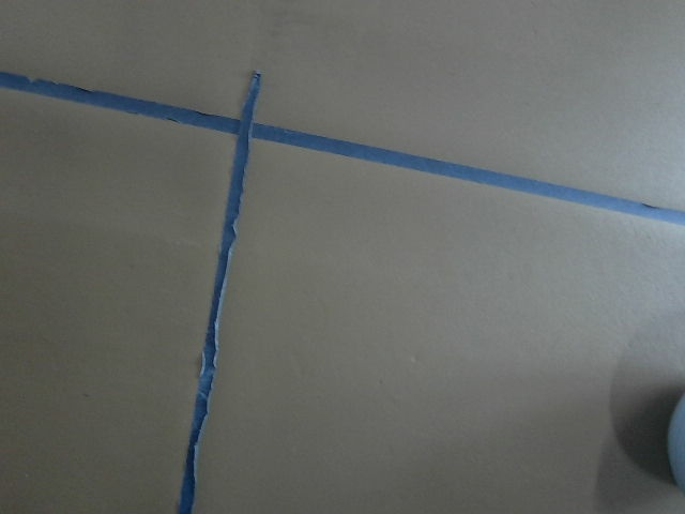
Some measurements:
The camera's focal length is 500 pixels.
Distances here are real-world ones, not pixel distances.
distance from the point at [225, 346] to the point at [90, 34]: 21.7cm.
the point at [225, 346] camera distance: 33.5cm.
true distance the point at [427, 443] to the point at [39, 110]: 34.1cm.
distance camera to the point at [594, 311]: 37.0cm.
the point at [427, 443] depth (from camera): 35.7cm.
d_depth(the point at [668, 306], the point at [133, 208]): 5.5cm.
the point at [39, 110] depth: 31.2cm.
